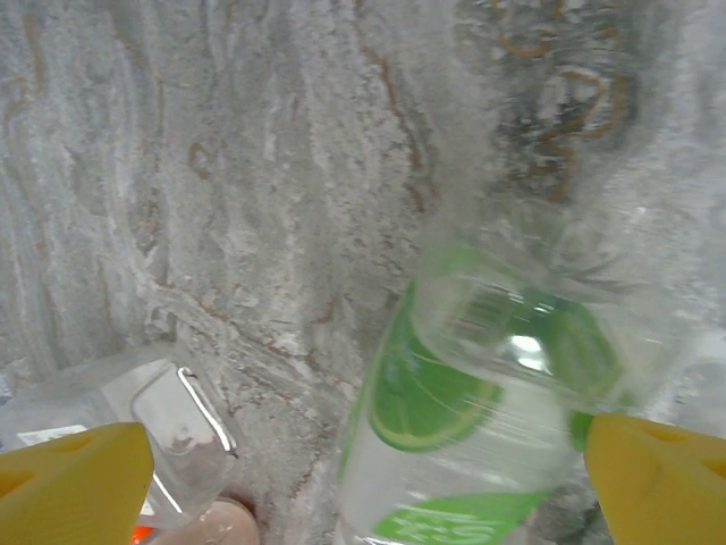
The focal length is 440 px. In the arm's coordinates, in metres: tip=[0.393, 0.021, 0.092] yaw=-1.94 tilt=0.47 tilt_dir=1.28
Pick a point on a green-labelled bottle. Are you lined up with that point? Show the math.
Green-labelled bottle: at (477, 419)
Where the gripper would land: (410, 375)
Error right in the image ~ 0.018 m
Error up in the image ~ -0.006 m
Image right, in the arm's axes = (cos(yaw), sin(yaw)) = (cos(-1.94), sin(-1.94)) = (-0.361, -0.933)
Image up, in the arm's axes = (-sin(yaw), cos(yaw)) = (0.933, -0.361)
Move = error right * image right + error up * image up = 0.018 * (-0.361, -0.933) + (-0.006) * (0.933, -0.361) = (-0.012, -0.015) m
Goal = tip + move = (0.393, 0.021) + (-0.012, -0.015) = (0.381, 0.006) m
Distance to move = sqrt((-0.012)**2 + (-0.015)**2) = 0.019 m
Lined up (within 0.02 m)? 0.019 < 0.02, so yes
